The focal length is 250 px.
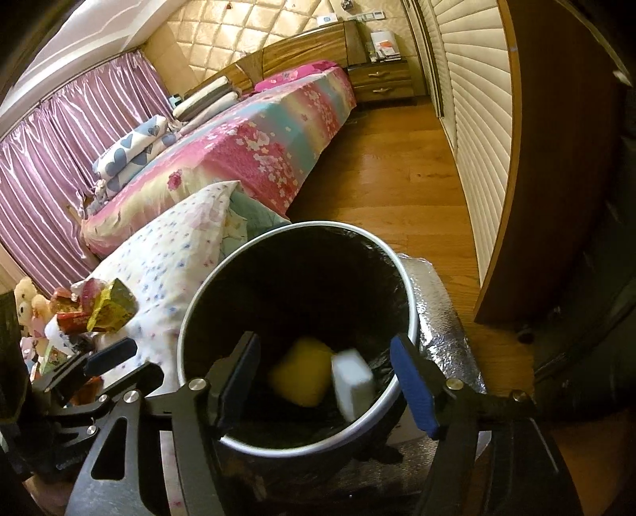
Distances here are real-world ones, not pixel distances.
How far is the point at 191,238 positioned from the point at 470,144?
0.844 metres

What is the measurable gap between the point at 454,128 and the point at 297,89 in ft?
2.601

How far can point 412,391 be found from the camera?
81 millimetres

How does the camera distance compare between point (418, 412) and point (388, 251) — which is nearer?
point (418, 412)

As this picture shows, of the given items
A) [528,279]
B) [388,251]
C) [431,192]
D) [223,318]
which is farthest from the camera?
[431,192]

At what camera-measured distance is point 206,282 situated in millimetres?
209

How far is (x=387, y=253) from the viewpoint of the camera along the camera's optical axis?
0.576 ft

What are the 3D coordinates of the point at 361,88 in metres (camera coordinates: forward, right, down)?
(1.626, 0.322, -1.560)

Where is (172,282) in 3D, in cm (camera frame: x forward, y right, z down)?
(22.4, -15.9, 1.0)

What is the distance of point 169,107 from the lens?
222.1 cm

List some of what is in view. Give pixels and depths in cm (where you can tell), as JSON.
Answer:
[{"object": "nightstand", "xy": [387, 85], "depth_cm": 154.1}, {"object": "yellow sponge", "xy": [301, 371]}, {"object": "bed", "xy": [254, 146], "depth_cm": 72.7}, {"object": "wooden headboard", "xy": [301, 47]}, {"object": "wooden floor", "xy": [397, 190], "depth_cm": 97.0}]

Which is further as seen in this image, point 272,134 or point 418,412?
point 272,134

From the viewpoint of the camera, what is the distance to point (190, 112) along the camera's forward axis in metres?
1.454

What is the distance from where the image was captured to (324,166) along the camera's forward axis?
50.52 inches

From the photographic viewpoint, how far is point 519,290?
387mm

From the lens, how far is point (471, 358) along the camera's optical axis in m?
0.318

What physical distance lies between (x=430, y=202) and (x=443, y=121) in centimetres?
89.0

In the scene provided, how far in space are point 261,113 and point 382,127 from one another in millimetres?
1030
